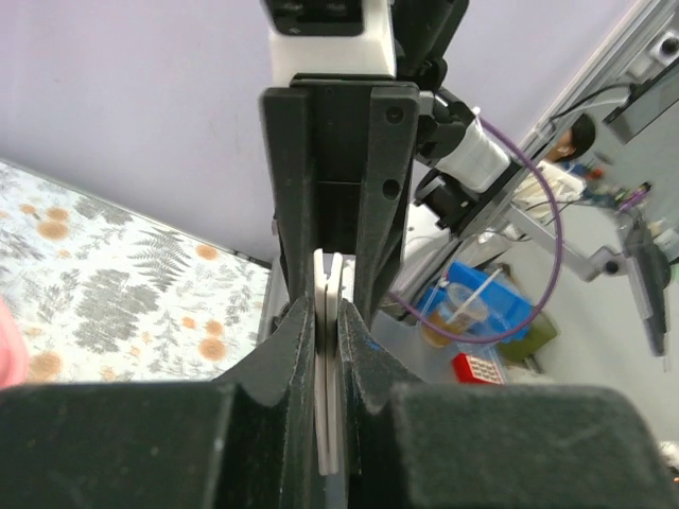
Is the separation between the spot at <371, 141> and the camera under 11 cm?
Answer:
Nope.
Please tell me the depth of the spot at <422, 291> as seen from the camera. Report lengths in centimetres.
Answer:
Approximately 86.2 cm.
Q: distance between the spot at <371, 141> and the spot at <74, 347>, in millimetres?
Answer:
Approximately 490 mm.
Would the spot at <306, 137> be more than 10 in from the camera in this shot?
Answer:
Nope.
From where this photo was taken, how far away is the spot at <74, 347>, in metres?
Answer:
Approximately 0.507 m.
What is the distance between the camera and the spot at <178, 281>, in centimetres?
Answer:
Approximately 67.3 cm.
